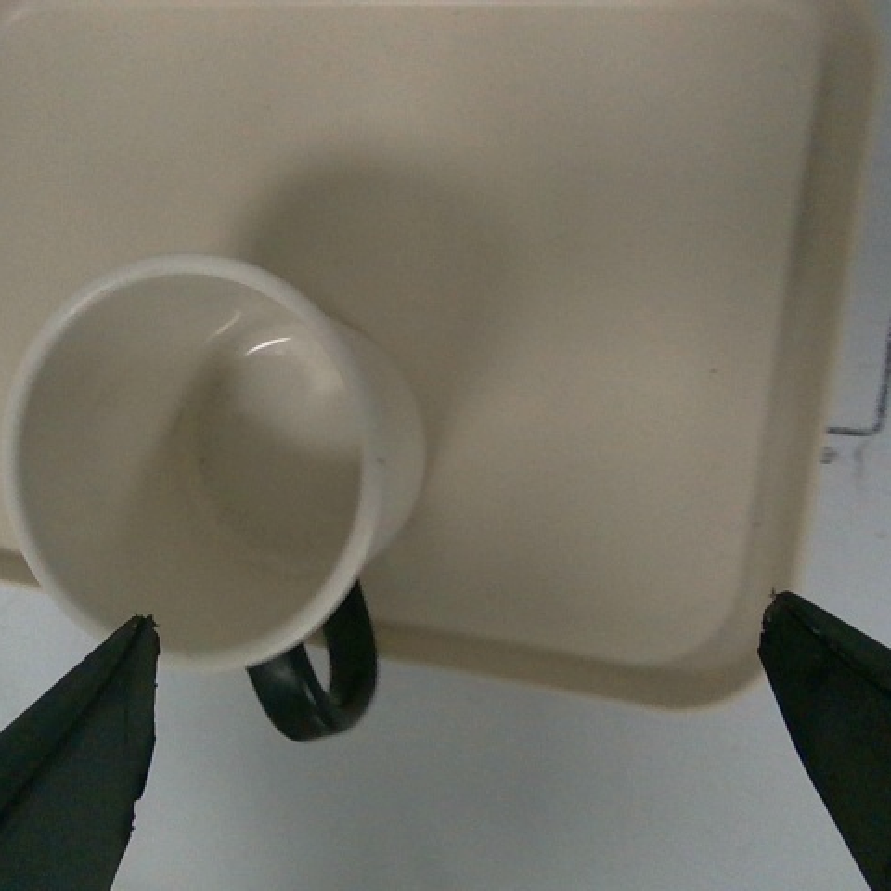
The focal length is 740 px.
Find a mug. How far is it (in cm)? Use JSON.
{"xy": [216, 444], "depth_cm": 25.5}
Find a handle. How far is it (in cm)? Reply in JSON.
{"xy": [307, 713], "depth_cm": 17.9}
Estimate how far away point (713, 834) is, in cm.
22.8
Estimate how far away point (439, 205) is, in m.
0.236
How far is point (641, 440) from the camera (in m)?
0.225
